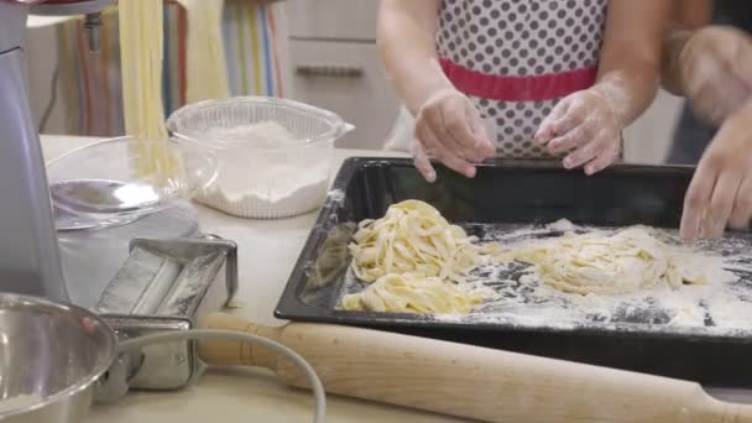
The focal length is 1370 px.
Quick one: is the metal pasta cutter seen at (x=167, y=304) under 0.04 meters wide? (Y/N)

N.

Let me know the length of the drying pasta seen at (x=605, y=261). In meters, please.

0.19

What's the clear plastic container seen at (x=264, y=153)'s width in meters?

0.17

